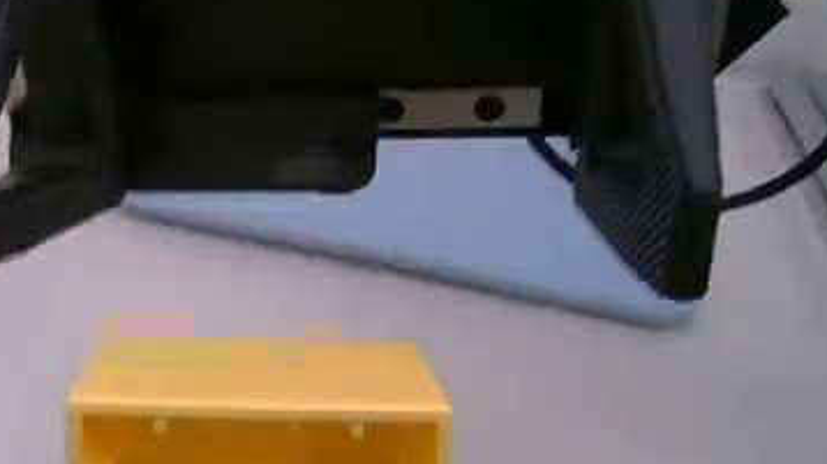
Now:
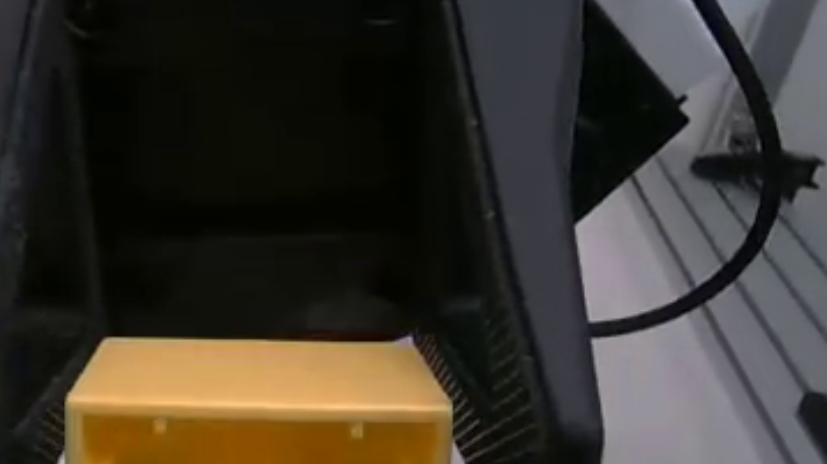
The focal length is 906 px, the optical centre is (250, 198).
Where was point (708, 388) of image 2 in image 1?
out of view
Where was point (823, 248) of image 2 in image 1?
out of view
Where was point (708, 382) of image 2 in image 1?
out of view
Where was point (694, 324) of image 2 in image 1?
out of view
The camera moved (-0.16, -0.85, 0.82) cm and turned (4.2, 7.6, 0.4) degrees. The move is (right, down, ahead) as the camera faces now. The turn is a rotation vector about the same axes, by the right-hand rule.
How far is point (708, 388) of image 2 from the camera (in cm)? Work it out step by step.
Match in image 1: out of view, so can't triangulate
Depth ≈ 58.9 cm
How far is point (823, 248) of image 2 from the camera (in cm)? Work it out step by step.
Match in image 1: out of view, so can't triangulate
Depth ≈ 74.4 cm
